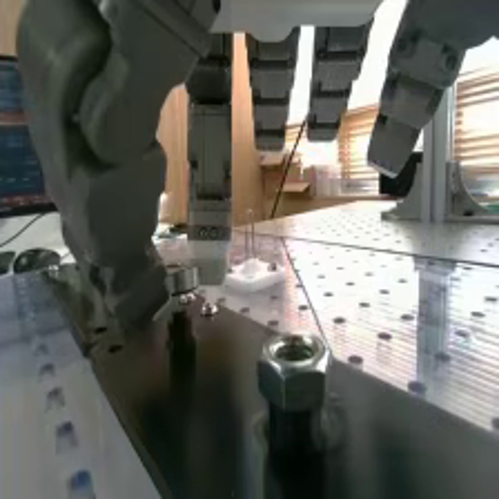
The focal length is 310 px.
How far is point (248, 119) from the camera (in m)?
3.385
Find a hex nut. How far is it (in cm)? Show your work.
Location: (292, 368)
Endpoints: (259, 373), (326, 373)
Apparent size = 326 - 259 = 67 px
Actual size ≈ 1.7 cm
Depth = focal length · actual size / apparent size = 310 · 1.7 / 67 = 7.9 cm
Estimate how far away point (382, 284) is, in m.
0.206
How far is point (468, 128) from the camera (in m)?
1.916
